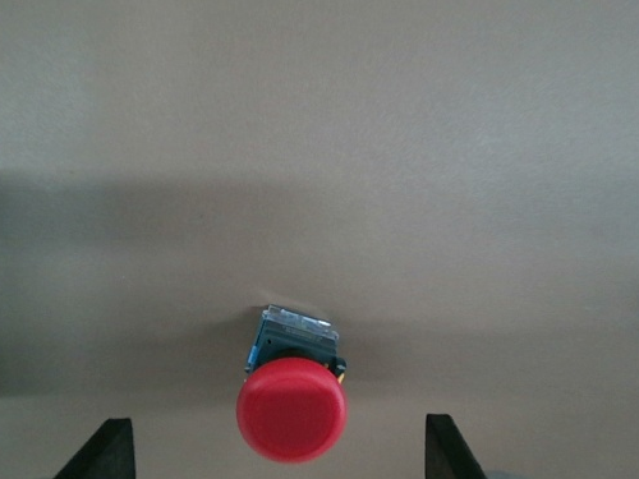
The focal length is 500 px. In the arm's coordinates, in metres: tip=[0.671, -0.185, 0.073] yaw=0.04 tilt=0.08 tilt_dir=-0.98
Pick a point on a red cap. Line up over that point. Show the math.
Red cap: pixel (290, 406)
Spot straight below the gripper: (282, 415)
Gap right in the picture ≈ 0.003 m
Gap up in the picture ≈ 0.003 m
Picture right, in the arm's axes = (cos(yaw), sin(yaw)) = (cos(0.04), sin(0.04)) = (0.999, 0.040)
Picture up, in the arm's axes = (-sin(yaw), cos(yaw)) = (-0.040, 0.999)
Move = gap right × picture right + gap up × picture up = 0.003 × (0.999, 0.040) + 0.003 × (-0.040, 0.999) = (0.003, 0.003) m
Goal = tip + move = (0.671, -0.185) + (0.003, 0.003) = (0.674, -0.182) m
Length of the move = √(0.003² + 0.003²) = 0.004 m
Lined up to begin with (within 0.02 m)? 0.004 < 0.02, so yes
